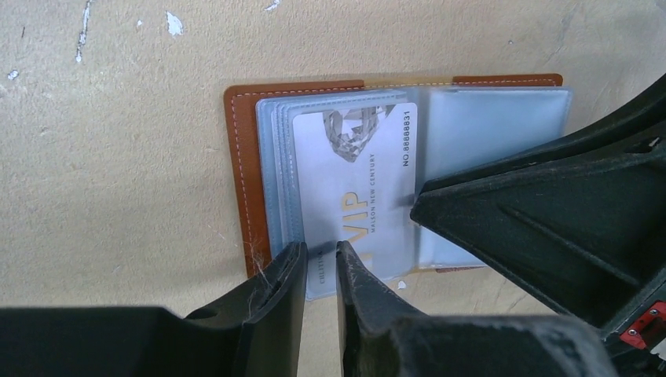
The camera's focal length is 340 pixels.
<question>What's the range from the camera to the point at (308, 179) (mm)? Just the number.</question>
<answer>142</answer>
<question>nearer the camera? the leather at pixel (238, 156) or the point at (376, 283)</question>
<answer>point at (376, 283)</answer>
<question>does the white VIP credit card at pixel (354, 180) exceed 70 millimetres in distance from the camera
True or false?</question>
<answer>true</answer>
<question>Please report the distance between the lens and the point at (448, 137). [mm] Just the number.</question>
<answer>149</answer>
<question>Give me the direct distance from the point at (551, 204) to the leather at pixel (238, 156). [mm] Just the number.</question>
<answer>123</answer>
